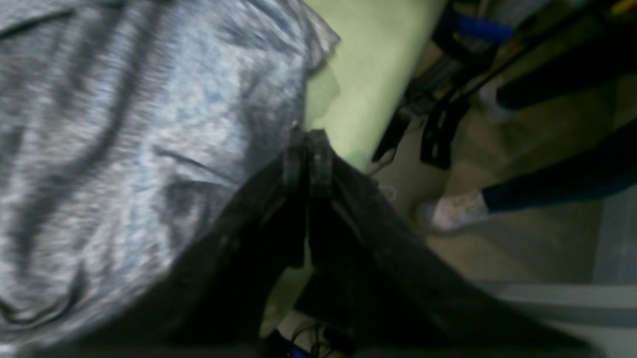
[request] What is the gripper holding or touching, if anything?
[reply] The dark gripper tip is at the edge of the patterned blue-grey cloth, but it isn't clear whether it is gripping it.
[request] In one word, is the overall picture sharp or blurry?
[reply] Blurry
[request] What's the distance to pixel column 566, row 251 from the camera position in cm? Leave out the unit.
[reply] 131.2
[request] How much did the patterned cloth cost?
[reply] The photo can't show what the cloth cost.
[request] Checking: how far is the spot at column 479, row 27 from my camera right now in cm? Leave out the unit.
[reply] 37.2
